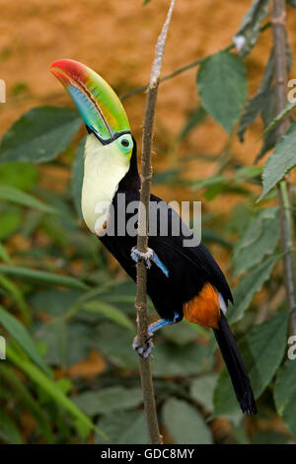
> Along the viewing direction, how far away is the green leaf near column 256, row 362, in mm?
1437 mm
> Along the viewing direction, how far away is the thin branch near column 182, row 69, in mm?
1477 mm
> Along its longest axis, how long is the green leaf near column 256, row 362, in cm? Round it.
17 cm
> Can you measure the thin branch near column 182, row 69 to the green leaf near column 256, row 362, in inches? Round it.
16 in
